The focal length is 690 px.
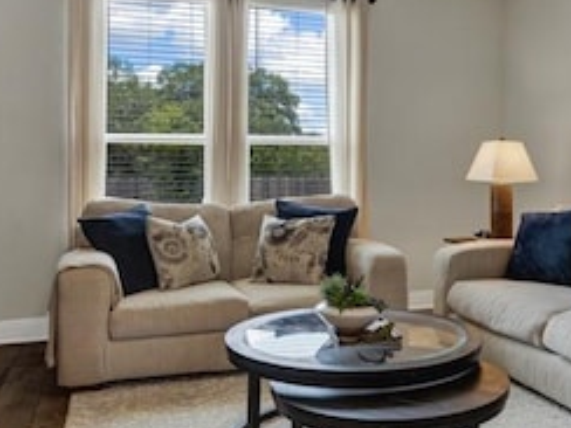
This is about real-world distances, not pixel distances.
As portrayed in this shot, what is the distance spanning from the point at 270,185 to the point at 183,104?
821mm

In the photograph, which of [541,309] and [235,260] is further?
[235,260]

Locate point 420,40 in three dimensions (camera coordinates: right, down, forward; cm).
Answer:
(105, -134, 520)

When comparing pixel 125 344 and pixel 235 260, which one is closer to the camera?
pixel 125 344

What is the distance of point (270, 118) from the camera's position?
495cm

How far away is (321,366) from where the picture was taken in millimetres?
2238

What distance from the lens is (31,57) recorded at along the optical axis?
457cm

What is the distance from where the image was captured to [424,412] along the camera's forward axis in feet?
6.66

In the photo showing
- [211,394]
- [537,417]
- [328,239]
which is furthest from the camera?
[328,239]

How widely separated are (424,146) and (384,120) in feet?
1.28

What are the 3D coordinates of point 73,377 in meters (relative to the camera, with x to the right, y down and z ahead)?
(-0.99, 0.78, 3.55)

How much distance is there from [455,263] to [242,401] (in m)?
1.42

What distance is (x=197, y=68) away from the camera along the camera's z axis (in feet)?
15.7

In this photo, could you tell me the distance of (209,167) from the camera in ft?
15.7

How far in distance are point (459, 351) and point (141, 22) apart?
3324 millimetres

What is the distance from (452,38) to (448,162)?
981 millimetres

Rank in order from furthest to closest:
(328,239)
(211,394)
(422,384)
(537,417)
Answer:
(328,239), (211,394), (537,417), (422,384)

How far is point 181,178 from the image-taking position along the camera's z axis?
4.82m

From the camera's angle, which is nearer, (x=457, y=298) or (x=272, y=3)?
(x=457, y=298)

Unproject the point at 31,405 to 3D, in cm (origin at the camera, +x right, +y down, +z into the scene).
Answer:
(-115, 88, 345)

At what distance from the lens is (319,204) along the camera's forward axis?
14.8 feet

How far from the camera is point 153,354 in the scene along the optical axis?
364cm

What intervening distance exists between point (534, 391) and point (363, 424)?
5.13ft
